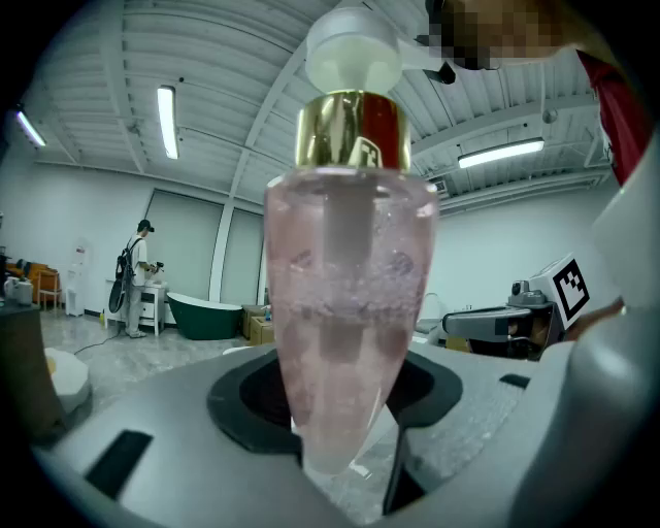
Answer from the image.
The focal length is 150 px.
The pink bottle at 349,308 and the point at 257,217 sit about 4.07 m from each other.
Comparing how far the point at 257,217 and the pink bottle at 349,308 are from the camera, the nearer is the pink bottle at 349,308.
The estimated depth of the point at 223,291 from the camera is 2.88 m.
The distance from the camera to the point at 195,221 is 2.56 m.
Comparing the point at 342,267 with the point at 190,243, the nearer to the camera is the point at 342,267.
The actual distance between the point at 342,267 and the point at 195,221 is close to 3.87 m.
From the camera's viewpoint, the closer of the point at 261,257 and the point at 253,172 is the point at 253,172.
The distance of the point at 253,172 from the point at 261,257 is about 1.85 m.
